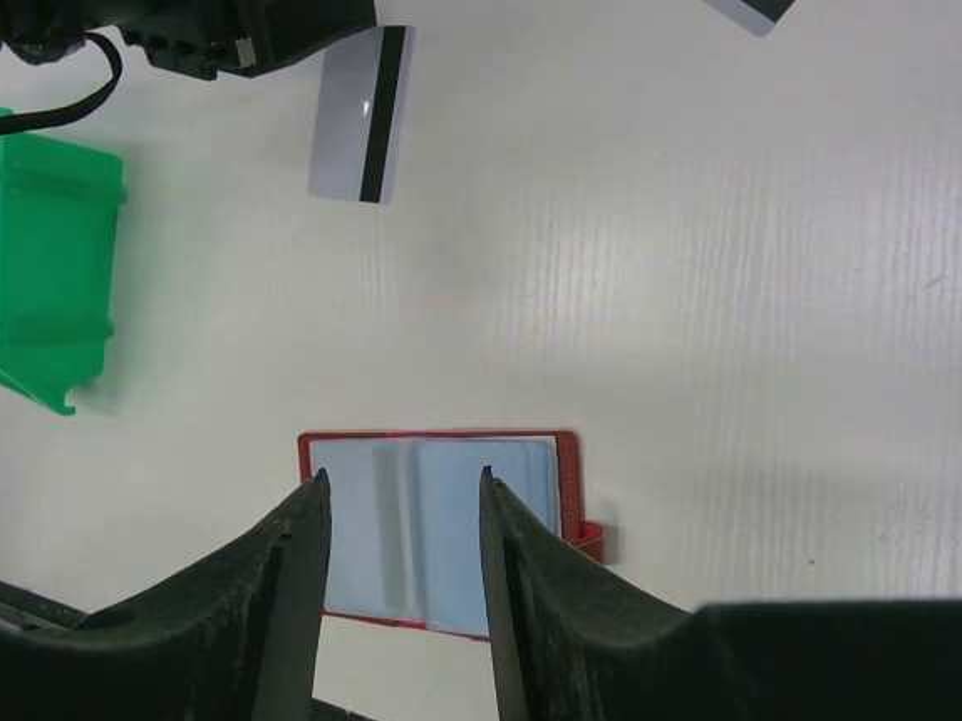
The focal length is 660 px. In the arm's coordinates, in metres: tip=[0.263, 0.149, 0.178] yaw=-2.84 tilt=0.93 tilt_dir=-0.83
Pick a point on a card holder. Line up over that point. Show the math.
Card holder: at (434, 529)
Going straight down, the gripper lands at: (598, 428)
Offset right in the image ~ -0.080 m
Offset up in the image ~ -0.053 m
Image right, in the arm's axes = (cos(yaw), sin(yaw)) = (cos(-2.84), sin(-2.84)) = (-0.955, -0.297)
Image up, in the arm's axes = (-sin(yaw), cos(yaw)) = (0.297, -0.955)
Move = offset right * image right + offset up * image up = -0.080 * (-0.955, -0.297) + (-0.053) * (0.297, -0.955) = (0.061, 0.074) m
Goal = tip + move = (0.263, 0.149) + (0.061, 0.074) = (0.324, 0.223) m
Distance to move = sqrt(0.061**2 + 0.074**2) = 0.096 m
Lined up to begin with (within 0.02 m)? 0.096 >= 0.02, so no
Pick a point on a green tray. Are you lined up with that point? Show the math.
Green tray: at (7, 252)
Going straight down, the gripper lands at: (598, 428)
Offset right in the image ~ -0.316 m
Offset up in the image ~ 0.096 m
Image right, in the arm's axes = (cos(yaw), sin(yaw)) = (cos(-2.84), sin(-2.84)) = (-0.955, -0.297)
Image up, in the arm's axes = (-sin(yaw), cos(yaw)) = (0.297, -0.955)
Move = offset right * image right + offset up * image up = -0.316 * (-0.955, -0.297) + 0.096 * (0.297, -0.955) = (0.330, 0.002) m
Goal = tip + move = (0.263, 0.149) + (0.330, 0.002) = (0.593, 0.151) m
Distance to move = sqrt(0.330**2 + 0.002**2) = 0.330 m
Lined up (within 0.02 m)? 0.330 >= 0.02, so no
